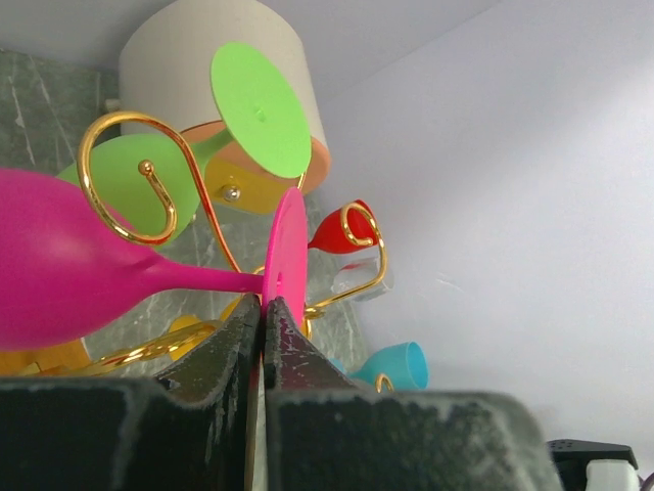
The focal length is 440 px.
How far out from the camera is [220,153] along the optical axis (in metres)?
0.448

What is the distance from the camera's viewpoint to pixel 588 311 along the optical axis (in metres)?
0.814

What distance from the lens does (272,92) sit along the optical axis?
0.234 meters

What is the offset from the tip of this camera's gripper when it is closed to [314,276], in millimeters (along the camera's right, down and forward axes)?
(-6, 43, 724)

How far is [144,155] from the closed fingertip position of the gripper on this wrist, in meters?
0.149

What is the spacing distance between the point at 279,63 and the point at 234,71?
0.925 feet

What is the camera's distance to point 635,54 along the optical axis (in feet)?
2.444

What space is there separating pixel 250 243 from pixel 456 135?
454mm

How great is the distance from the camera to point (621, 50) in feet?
2.464

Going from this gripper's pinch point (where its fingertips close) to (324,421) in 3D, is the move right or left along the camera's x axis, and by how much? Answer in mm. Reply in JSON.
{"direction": "right", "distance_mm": 21}

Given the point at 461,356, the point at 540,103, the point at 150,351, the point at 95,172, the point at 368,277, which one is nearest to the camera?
the point at 95,172

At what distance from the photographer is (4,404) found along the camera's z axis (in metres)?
0.030

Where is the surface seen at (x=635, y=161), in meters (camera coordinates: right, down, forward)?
(0.497, -0.137, 0.761)

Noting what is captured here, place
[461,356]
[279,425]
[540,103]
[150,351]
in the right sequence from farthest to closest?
1. [461,356]
2. [540,103]
3. [150,351]
4. [279,425]

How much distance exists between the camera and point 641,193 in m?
0.763

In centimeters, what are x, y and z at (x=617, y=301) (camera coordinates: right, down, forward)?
(49.1, 9.5, 79.4)

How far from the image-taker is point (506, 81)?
82.9cm

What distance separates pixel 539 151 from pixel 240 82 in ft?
2.434

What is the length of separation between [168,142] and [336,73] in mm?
682

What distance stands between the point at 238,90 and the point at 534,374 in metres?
0.849

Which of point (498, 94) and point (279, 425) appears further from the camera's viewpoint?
point (498, 94)

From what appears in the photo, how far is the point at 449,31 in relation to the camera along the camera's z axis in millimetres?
860

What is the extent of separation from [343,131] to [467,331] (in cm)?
49.6

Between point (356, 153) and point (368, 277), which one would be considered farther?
point (356, 153)

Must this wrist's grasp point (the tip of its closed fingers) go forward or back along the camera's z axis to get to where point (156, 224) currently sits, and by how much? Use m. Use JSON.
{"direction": "forward", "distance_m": 0.104}

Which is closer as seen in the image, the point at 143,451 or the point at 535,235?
the point at 143,451

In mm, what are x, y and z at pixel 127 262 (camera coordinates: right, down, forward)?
(-73, 6, 154)
